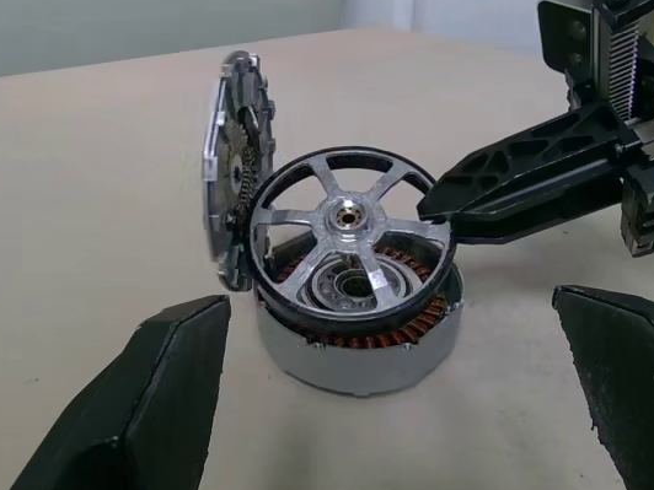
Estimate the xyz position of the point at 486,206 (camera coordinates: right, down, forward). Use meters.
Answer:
(0.055, -0.013, 0.166)

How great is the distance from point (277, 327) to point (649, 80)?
0.15 meters

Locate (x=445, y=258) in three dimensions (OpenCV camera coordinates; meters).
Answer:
(0.041, 0.005, 0.168)

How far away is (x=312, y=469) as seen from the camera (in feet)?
0.52

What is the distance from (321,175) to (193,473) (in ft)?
0.41

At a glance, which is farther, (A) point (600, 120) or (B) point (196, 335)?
(A) point (600, 120)

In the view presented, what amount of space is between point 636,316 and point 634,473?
0.084ft

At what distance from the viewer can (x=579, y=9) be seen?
0.572 ft

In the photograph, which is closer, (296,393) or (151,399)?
(151,399)

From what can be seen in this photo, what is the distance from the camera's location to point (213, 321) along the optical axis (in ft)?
0.31

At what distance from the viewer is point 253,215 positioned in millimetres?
175

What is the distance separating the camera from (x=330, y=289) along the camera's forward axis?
0.18 metres

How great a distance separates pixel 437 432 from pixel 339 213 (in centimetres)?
8.6

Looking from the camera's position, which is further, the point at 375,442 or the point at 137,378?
the point at 375,442

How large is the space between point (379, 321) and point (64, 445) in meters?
0.12

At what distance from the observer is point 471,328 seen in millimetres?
213

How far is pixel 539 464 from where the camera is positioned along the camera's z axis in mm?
158

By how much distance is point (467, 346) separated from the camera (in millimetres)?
205

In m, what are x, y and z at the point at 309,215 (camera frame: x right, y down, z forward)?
(-0.006, -0.011, 0.178)

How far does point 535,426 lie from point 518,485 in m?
0.03

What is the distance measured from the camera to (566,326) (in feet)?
0.33
